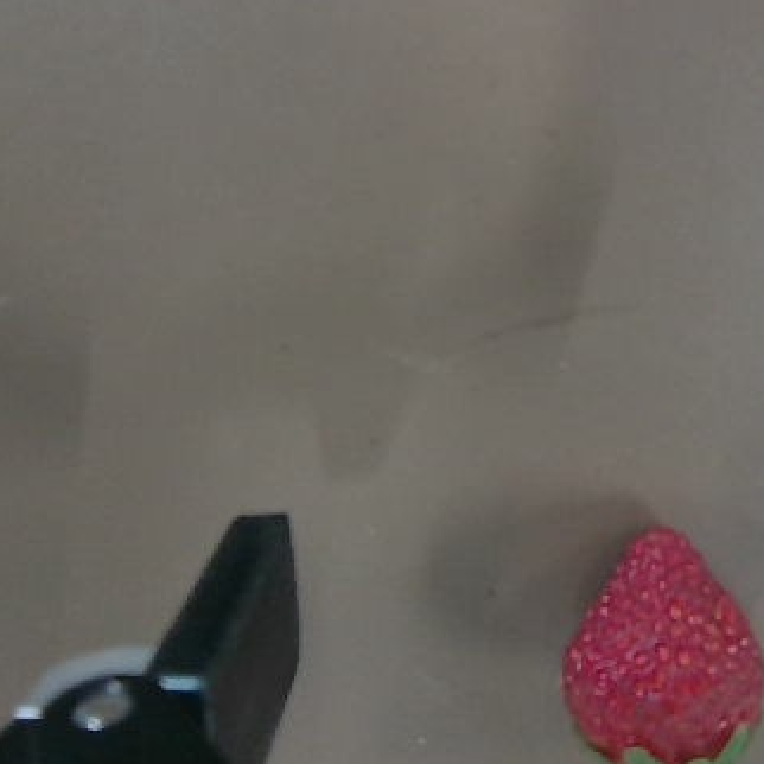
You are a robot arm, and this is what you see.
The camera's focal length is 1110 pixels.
Quick one: lateral offset from the jaws to the strawberry at (660,658), in centimeters?
0.6 centimeters right
From the hand camera, give the strawberry at (660,658)'s vertical offset from the gripper centerline. Report lengths in centimeters.
2.1 centimeters down
What's the distance to the strawberry at (660,658) from the camera position, in centimeters?
16.8 centimeters
